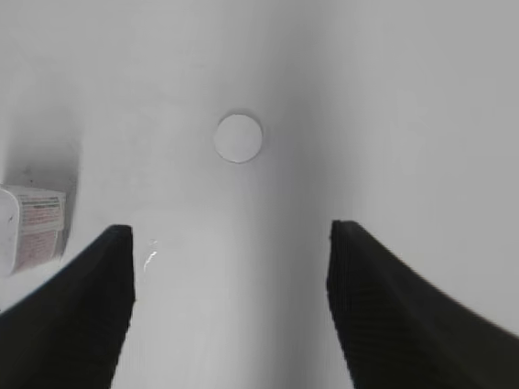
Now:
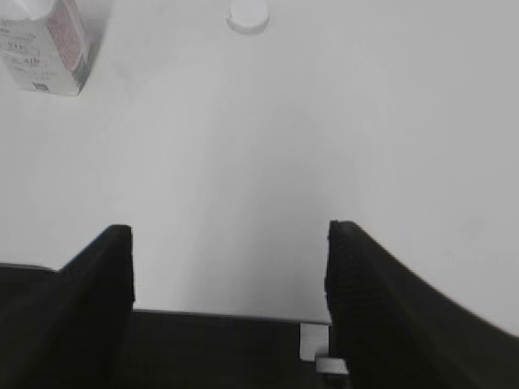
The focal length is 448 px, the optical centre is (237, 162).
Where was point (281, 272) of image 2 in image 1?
out of view
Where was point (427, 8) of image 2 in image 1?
[452, 108]
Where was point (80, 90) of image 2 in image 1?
[64, 253]
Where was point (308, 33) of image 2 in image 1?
[310, 155]
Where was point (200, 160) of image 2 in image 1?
[199, 327]
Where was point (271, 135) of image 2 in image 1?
[271, 293]
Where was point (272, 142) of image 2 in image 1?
[272, 301]
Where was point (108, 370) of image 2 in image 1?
on the gripper
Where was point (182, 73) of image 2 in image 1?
[171, 221]
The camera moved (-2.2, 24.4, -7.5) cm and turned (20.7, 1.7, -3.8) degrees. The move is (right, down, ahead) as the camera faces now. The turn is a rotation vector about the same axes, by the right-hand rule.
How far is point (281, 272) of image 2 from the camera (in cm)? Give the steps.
Same point in image 1: out of view, so can't triangulate
Estimated depth ≈ 32.4 cm
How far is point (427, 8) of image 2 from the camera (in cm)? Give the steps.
Same point in image 1: (452, 108)
Lens distortion: small
Corrected for the turn = (452, 108) rotated by (-20.7, -1.7, 3.8) degrees = (439, 286)
Disparity in y = 286 − 8 = 278 px
Pixels from centre = 286 − 162 = 124 px
Depth = (focal length × move down − pixels from centre × move ahead) ÷ disparity = (448 × 24.4 − 124 × (-7.5)) ÷ 278 = (10931.2 − (-930)) ÷ 278 = 11861.2 ÷ 278 = 42.7 cm
